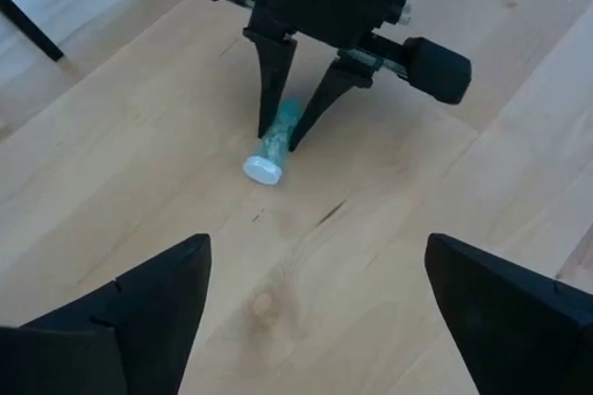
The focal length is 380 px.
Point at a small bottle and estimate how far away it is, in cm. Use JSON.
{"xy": [262, 166], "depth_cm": 26.1}
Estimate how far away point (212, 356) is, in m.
0.241
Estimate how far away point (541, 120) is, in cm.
28.5
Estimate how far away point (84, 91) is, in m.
0.322
